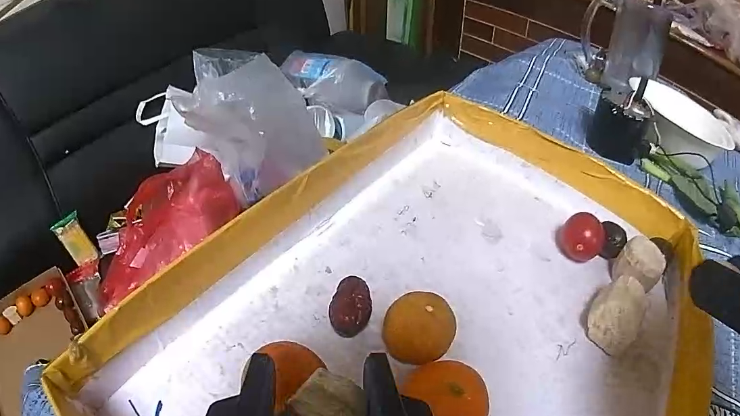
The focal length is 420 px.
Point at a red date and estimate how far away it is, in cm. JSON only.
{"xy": [351, 305], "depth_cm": 18.5}
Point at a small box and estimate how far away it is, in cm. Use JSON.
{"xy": [19, 341], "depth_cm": 54.2}
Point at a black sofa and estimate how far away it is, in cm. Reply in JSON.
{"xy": [53, 84], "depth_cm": 61.6}
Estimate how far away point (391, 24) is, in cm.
126.7
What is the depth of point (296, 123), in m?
0.60
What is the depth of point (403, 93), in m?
0.88
